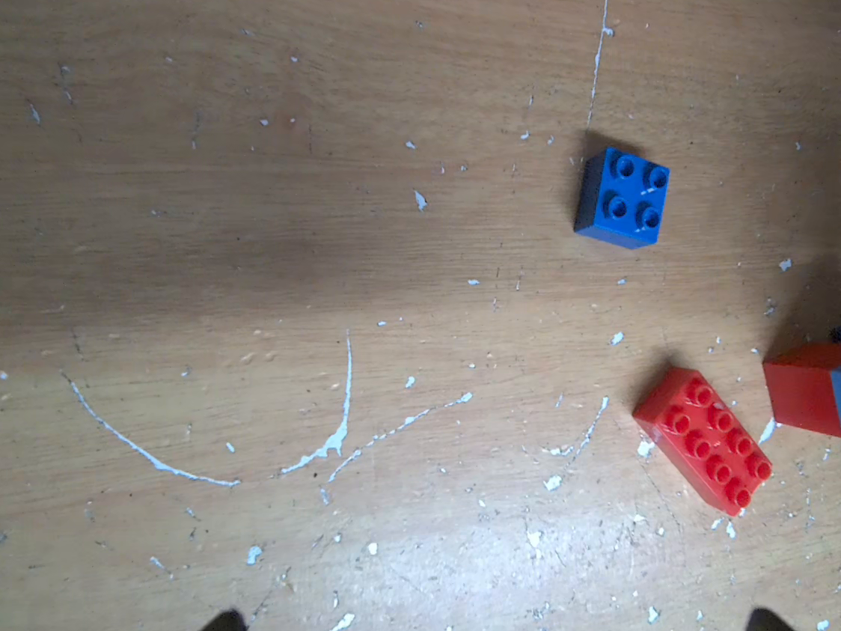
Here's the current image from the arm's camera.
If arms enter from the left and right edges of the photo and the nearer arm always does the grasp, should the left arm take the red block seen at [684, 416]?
No
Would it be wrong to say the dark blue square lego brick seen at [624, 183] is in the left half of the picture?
Yes
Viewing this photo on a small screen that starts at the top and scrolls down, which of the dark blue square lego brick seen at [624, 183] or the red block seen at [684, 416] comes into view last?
The red block
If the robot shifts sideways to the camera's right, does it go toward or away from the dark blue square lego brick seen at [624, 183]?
Toward
